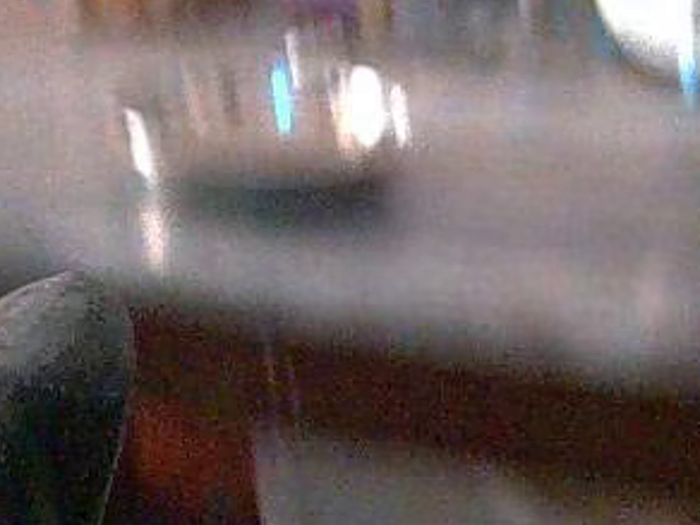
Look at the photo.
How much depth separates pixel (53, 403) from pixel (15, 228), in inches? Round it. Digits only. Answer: 12
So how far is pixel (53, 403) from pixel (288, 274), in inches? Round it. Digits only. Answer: 11
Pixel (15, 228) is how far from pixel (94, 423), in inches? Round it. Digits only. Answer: 12
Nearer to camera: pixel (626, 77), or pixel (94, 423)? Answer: pixel (94, 423)
